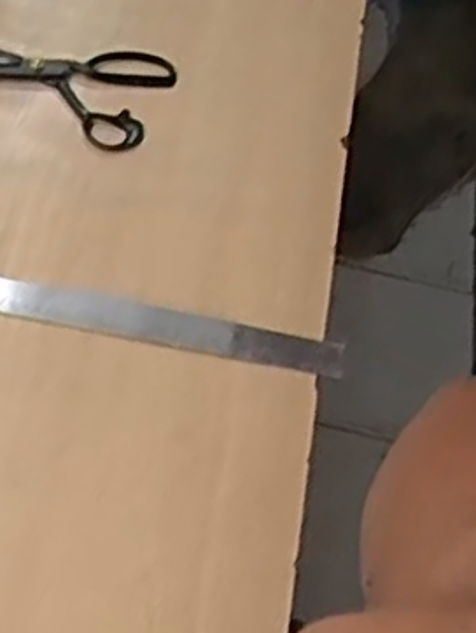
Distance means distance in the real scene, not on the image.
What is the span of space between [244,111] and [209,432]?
333 mm

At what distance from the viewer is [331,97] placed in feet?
3.268

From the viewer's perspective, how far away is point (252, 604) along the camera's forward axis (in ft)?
2.430

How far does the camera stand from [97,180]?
0.874m

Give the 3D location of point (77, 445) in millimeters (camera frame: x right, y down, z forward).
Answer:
(-117, 92, 762)

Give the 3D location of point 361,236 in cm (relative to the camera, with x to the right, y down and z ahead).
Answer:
(20.9, -13.9, 179.4)

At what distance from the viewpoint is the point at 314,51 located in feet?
3.256

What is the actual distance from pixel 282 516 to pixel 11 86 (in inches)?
16.81

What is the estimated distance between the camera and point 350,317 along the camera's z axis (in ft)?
5.589

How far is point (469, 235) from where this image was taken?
187.8 cm

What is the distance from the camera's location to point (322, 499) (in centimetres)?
163.5

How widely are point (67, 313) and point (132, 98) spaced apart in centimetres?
23.4

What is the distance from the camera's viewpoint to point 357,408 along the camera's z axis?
5.429ft

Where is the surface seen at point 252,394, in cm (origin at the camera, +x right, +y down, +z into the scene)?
(1.0, 5.6, 79.3)

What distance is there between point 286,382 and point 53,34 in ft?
1.296

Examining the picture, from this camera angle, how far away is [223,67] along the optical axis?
3.136 feet
